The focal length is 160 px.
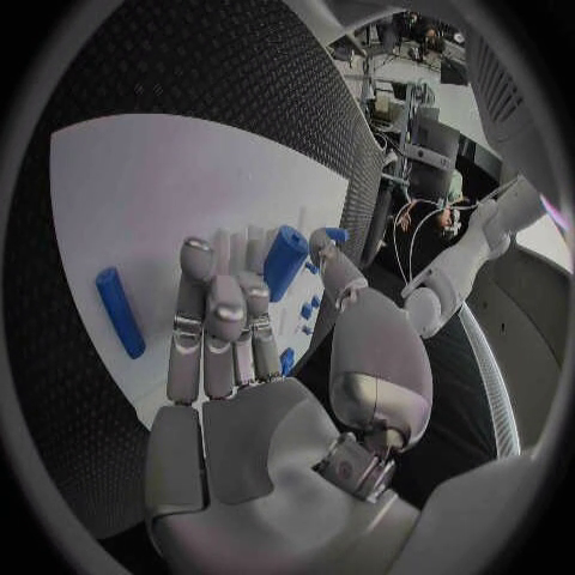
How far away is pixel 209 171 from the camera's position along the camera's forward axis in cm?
9.7

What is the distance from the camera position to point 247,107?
9.8 cm

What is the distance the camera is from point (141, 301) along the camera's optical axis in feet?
0.29

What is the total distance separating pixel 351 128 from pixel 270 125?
213mm

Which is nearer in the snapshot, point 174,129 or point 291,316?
point 174,129

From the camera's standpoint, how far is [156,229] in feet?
0.27

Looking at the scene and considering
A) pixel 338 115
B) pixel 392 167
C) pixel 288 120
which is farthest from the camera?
pixel 392 167

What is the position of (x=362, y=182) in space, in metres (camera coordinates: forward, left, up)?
(0.366, -0.207, 0.219)

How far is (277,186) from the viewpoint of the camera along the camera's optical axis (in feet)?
0.50

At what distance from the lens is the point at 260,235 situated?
15.9 cm

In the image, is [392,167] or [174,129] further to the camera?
[392,167]

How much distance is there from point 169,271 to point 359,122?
38.7 centimetres

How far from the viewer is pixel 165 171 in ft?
0.24

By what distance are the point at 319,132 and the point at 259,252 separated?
0.503ft

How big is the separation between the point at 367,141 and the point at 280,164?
0.32 m

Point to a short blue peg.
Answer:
[284,259]

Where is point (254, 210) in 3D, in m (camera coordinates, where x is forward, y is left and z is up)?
(0.142, 0.028, 0.056)

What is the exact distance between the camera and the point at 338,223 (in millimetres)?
310
